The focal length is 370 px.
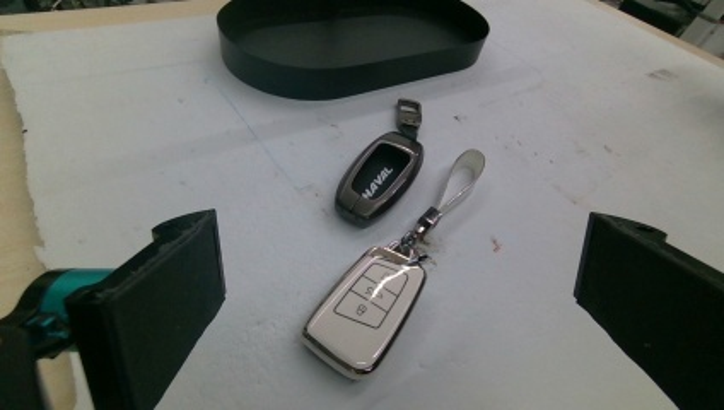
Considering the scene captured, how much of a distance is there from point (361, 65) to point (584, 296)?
26.4 centimetres

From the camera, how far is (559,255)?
0.249 meters

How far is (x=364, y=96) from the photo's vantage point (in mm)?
332

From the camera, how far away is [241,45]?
34.7 centimetres

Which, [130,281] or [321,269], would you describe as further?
[321,269]

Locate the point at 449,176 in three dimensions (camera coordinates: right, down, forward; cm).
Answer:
(6.5, -2.1, 27.7)

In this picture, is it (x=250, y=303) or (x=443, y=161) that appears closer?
(x=250, y=303)

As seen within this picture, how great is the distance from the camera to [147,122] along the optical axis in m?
0.266

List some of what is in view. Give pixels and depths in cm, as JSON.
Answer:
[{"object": "white car key fob", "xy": [367, 310], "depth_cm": 18.0}, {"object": "black oval tray", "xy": [350, 43], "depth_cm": 38.8}, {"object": "black key fob", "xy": [379, 176], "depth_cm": 24.6}]

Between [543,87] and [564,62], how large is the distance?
0.090 metres

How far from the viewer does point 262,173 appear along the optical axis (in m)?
0.251

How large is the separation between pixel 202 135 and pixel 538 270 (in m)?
0.247

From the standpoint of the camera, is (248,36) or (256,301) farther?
(248,36)

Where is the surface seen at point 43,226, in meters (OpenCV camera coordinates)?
(-0.173, 0.012, 0.199)

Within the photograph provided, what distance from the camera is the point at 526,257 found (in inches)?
9.53

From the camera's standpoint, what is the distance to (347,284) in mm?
188

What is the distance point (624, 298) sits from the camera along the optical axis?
80 millimetres

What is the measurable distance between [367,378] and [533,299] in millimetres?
113
